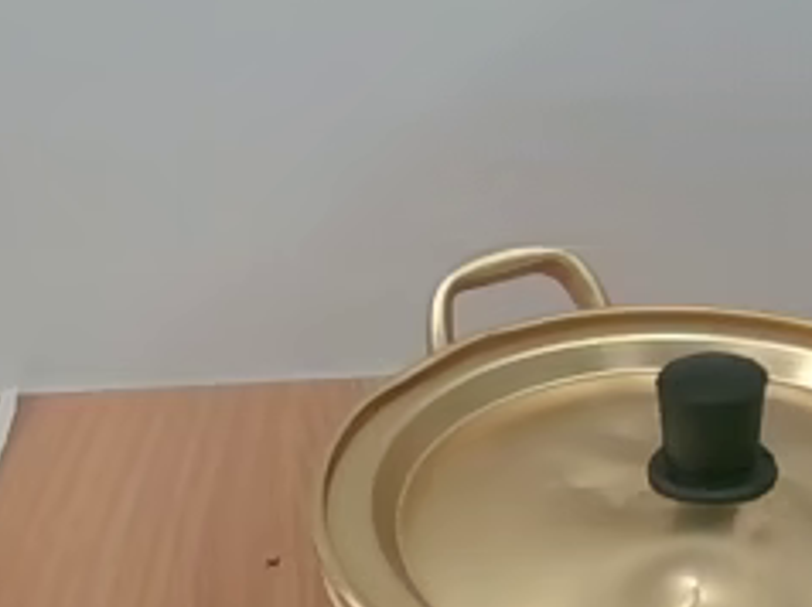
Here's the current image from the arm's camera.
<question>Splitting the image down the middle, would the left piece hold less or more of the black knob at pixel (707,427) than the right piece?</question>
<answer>Less</answer>
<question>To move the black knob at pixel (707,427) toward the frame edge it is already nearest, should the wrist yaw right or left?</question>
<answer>Left</answer>
